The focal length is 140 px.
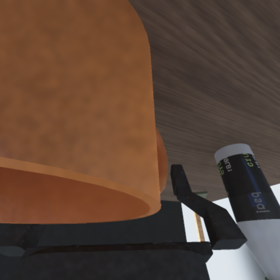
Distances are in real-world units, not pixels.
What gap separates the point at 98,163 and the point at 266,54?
5.03 inches

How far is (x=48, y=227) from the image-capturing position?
439 millimetres

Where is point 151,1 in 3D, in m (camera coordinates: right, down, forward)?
(0.006, -0.071, 0.071)

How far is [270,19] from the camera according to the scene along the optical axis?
7.3 centimetres

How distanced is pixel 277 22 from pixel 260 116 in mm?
87

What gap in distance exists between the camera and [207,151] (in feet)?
0.626

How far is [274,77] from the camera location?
0.100 meters

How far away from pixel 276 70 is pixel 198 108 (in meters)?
0.059

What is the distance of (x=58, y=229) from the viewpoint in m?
0.444

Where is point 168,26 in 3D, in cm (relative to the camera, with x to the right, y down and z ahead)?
(1.7, -6.5, 7.9)

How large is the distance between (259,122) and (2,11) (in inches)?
7.54

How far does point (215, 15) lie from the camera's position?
0.073 m

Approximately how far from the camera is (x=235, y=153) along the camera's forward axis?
0.169 m

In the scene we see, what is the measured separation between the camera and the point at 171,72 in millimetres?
101

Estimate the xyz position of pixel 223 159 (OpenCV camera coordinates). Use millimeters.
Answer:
(111, 26, 177)

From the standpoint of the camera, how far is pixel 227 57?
0.090 m
